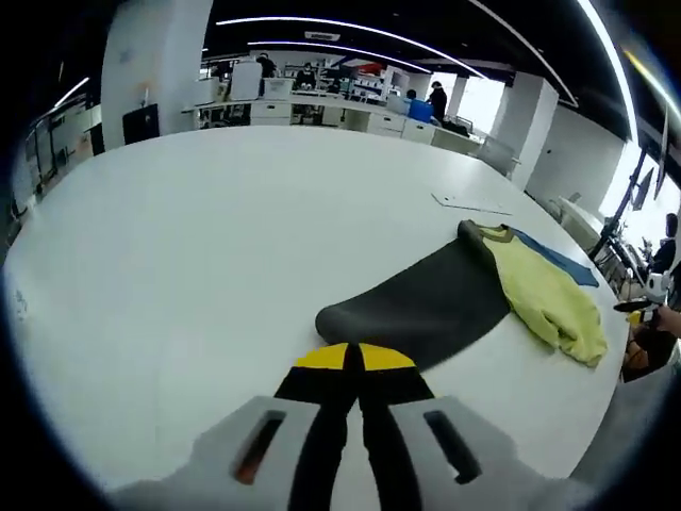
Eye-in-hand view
**Guess how far the surface at column 387, row 112 is from the lens. No need to be exact. Spell it out.**
Seven feet

**Guess how far the surface at column 219, row 95 is from the lens. No need to be exact. Spell it out.**
Five feet

**Guess how far the surface at column 354, row 80 is from the lens. No need to be exact. Spell it out.**
Fifteen feet

**Guess how far the surface at column 441, row 235 is from the lens. No need to be exact. Spell it out.**
One foot

**Guess how far the surface at column 255, row 120 is from the lens. No need to be exact. Spell it out.**
Six feet

